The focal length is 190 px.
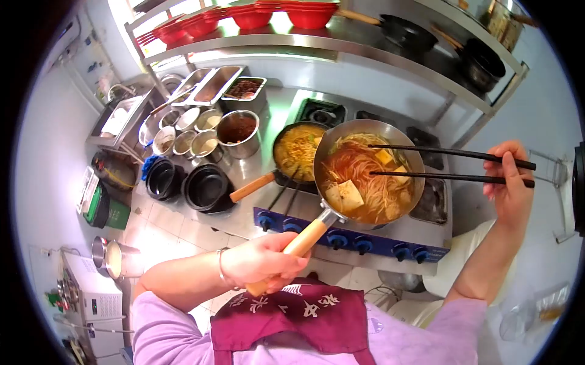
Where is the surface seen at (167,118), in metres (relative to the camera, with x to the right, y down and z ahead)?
(-0.748, -0.399, 0.786)

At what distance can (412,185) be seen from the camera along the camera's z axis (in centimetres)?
28.5

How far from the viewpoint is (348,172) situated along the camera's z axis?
1.029ft

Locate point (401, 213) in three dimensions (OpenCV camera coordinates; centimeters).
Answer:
(15.9, 3.6, 27.0)

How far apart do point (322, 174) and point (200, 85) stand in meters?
0.918

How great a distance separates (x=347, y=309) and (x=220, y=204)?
555 mm

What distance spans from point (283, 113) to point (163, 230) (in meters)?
1.619

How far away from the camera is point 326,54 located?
2.419 feet

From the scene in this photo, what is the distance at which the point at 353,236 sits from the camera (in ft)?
1.819

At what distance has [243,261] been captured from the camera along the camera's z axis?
0.192 m

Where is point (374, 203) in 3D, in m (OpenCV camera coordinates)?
(0.115, 0.021, 0.287)

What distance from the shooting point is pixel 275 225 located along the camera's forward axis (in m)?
0.577

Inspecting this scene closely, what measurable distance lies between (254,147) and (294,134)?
27.9 cm

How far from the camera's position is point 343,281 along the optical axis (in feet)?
4.300

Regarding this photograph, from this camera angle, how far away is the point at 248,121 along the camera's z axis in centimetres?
77.3

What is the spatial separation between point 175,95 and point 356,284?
1.769 meters

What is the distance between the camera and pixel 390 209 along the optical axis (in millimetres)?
275
